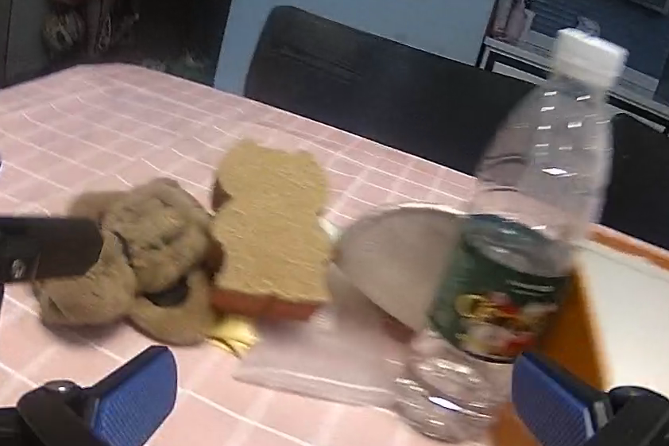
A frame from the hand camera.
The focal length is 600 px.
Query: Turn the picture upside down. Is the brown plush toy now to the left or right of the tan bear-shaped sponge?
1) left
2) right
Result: 2
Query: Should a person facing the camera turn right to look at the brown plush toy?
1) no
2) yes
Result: 2
